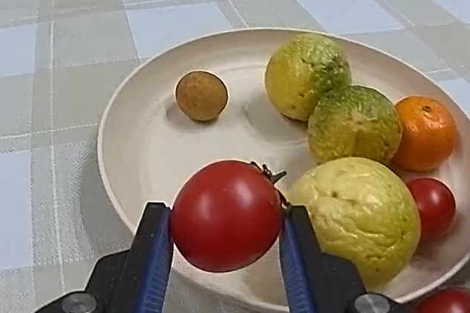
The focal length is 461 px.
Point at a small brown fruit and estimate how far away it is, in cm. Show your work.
Pixel: (200, 96)
Endpoints: (178, 81), (223, 110)
Size in pixels = sqrt((223 - 178)^2 + (110 - 81)^2) = 54 px
True size ≈ 3.4 cm
Depth = focal length * true size / size in pixels = 461 * 3.4 / 54 = 29.0 cm
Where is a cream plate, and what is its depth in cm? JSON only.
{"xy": [148, 144], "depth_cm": 27.8}
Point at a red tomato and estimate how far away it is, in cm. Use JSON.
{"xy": [433, 205], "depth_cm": 21.4}
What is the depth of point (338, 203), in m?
0.179
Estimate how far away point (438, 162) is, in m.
0.258
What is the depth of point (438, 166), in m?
0.268
